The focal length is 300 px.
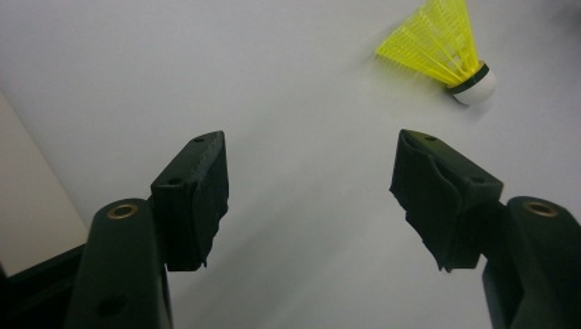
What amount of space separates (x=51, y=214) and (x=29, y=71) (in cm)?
9.5

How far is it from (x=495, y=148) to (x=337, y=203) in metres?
0.126

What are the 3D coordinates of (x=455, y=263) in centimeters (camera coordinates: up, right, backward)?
(-2.7, 4.5, -8.0)

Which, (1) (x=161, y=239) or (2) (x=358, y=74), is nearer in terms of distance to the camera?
(1) (x=161, y=239)

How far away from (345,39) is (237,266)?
181mm

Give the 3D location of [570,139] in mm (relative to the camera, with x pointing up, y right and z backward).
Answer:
(19, 212, -221)

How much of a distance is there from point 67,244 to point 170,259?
0.100m

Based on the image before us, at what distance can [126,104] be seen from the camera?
179 millimetres

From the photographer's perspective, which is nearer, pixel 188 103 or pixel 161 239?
pixel 161 239

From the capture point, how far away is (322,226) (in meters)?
0.167

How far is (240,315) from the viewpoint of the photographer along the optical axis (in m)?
0.143

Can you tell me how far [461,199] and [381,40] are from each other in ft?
0.635

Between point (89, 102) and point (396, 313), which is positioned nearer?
point (396, 313)

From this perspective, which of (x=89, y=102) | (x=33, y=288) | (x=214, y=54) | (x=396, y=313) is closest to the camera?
(x=33, y=288)

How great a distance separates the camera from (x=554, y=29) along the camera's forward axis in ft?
0.900

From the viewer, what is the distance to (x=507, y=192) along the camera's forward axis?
0.195 meters

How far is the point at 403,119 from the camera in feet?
0.674

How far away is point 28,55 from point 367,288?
244 millimetres

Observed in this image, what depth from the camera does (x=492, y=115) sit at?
22.0cm

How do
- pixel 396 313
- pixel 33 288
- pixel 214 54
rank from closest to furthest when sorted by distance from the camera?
pixel 33 288 → pixel 396 313 → pixel 214 54

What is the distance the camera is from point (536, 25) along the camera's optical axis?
273 millimetres

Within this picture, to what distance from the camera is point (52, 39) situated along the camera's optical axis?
0.189 m

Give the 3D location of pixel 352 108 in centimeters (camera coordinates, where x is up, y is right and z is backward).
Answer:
(3.7, 4.3, -20.3)
